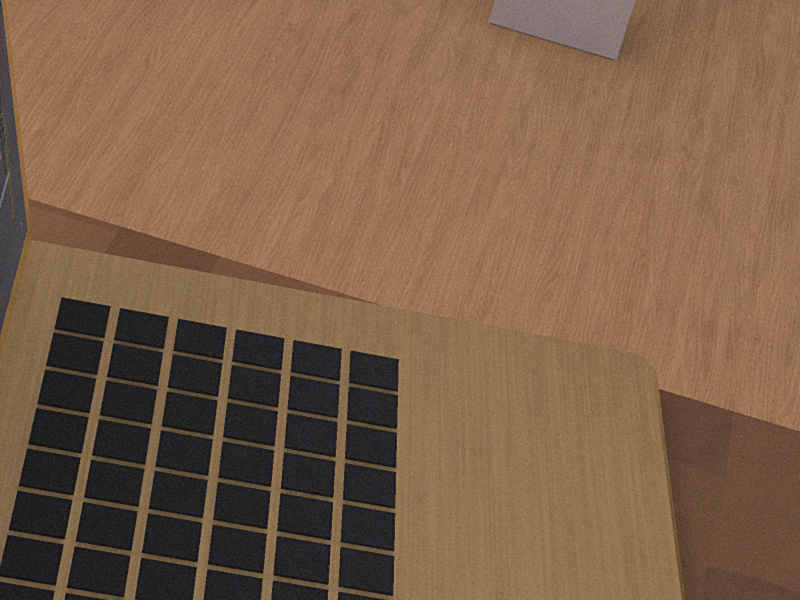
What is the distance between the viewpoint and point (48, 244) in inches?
29.85

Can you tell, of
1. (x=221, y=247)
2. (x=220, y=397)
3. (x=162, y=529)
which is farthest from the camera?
(x=221, y=247)

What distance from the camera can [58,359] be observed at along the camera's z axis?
710 mm

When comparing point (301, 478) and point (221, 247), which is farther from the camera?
point (221, 247)

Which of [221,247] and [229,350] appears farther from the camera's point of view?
[221,247]

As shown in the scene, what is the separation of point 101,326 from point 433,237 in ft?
4.470

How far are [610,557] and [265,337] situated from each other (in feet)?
0.442

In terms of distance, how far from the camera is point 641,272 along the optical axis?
6.930ft

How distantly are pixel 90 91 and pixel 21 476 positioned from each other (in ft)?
4.989

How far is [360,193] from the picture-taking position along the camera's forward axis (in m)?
2.115

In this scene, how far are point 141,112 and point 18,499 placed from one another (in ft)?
4.959

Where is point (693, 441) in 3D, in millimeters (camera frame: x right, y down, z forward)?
(99, 48, 770)

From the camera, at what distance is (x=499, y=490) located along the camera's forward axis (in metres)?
0.708

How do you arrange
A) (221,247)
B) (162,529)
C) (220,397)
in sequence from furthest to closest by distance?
(221,247) → (220,397) → (162,529)

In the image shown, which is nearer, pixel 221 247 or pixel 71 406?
pixel 71 406

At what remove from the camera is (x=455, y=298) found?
201.4 cm

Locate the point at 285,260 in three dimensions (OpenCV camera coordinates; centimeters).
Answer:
(-10.0, -3.5, 200.3)

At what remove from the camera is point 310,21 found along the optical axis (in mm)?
2351

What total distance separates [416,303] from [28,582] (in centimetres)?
137.0

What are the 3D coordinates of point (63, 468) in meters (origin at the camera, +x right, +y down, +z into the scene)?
(-0.098, 0.049, 0.670)

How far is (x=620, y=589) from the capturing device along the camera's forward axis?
2.241 feet

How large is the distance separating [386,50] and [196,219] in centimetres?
40.0

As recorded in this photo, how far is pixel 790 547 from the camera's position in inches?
28.97
